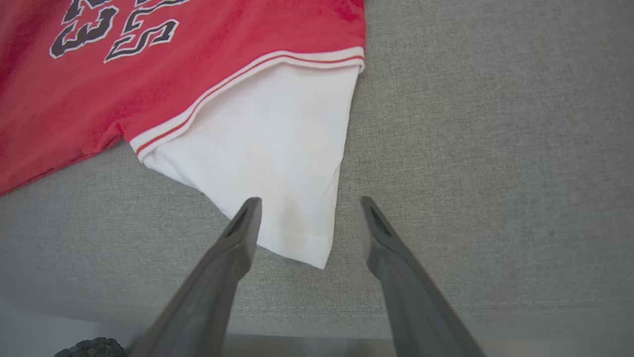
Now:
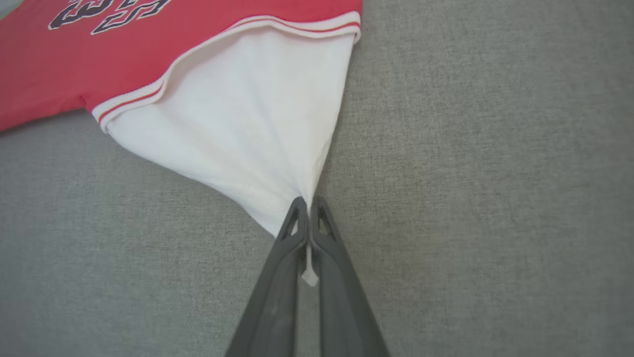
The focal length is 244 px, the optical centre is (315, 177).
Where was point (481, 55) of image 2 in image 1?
[431, 27]
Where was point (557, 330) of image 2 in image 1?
[484, 232]
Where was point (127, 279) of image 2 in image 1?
[161, 222]
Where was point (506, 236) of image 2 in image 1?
[446, 166]
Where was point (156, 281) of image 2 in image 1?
[185, 221]
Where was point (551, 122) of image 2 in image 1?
[481, 78]
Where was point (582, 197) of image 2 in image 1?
[503, 134]
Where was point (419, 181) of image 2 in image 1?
[381, 130]
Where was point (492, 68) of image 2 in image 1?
[439, 37]
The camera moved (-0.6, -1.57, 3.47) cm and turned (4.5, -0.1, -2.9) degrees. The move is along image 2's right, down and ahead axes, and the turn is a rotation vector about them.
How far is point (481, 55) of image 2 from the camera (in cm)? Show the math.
Match in image 1: (431, 27)
Lens distortion: small
With the camera's turn undone = (431, 27) rotated by (-4.5, 0.1, 2.9) degrees = (433, 58)
Disparity in x = 433 - 481 = -48 px
Pixels from centre = 433 - 315 = 118 px
Depth = (focal length * move right - pixels from centre * move ahead) / disparity = (244 * (-0.6) - 118 * 3.47) / (-48) = (-146.4 - 409.46) / (-48) = -555.86 / (-48) = 11.6 cm
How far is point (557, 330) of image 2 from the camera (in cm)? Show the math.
Match in image 1: (484, 232)
Lens distortion: too large to triangulate
Estimated depth ~ 8.6 cm
